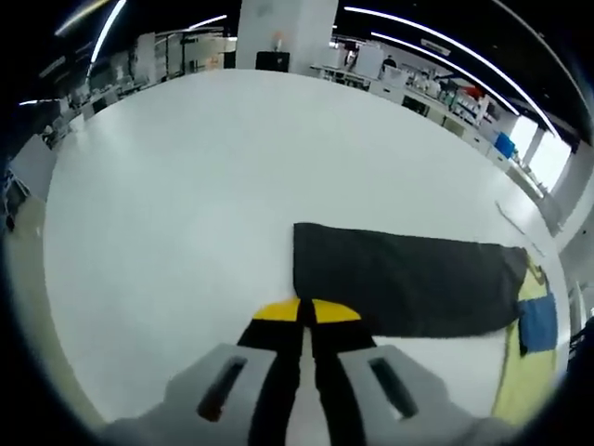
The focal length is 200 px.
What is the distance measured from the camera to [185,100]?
40.5 cm

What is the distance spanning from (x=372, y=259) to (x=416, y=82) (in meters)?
6.232

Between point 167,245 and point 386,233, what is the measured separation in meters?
0.196

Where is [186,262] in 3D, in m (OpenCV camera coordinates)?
(-0.091, 0.034, 0.128)

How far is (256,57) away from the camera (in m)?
1.742

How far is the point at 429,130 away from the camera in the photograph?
550 mm

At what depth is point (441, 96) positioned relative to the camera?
12.033 ft

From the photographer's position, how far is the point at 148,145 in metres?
0.232

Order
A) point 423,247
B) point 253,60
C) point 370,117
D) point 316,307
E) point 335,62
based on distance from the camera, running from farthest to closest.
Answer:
1. point 253,60
2. point 335,62
3. point 370,117
4. point 423,247
5. point 316,307

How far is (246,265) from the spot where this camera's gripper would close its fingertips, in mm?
45

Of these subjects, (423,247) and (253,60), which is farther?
(253,60)

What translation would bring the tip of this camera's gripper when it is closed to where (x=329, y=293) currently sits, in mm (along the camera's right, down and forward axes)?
(20, 2, 6)

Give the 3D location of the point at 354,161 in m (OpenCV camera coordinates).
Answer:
(0.071, -0.081, 0.263)

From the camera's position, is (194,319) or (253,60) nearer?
(194,319)

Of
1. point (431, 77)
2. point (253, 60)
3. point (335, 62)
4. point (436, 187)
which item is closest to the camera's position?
point (436, 187)

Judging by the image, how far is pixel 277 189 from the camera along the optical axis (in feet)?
0.648

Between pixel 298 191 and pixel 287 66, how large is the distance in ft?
8.008

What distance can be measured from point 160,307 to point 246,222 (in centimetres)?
10.1

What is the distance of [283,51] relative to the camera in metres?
1.736

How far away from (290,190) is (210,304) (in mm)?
132

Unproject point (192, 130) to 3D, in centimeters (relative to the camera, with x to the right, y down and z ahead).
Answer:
(-19.2, -15.1, 27.2)

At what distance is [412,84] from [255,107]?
19.654 feet

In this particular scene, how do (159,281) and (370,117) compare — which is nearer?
(159,281)

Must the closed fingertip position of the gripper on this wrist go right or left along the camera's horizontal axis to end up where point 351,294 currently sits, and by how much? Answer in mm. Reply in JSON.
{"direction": "right", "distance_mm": 36}

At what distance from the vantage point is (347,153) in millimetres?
275

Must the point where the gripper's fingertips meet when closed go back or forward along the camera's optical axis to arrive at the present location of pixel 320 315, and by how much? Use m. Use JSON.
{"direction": "back", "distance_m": 0.033}

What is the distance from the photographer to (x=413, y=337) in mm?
110
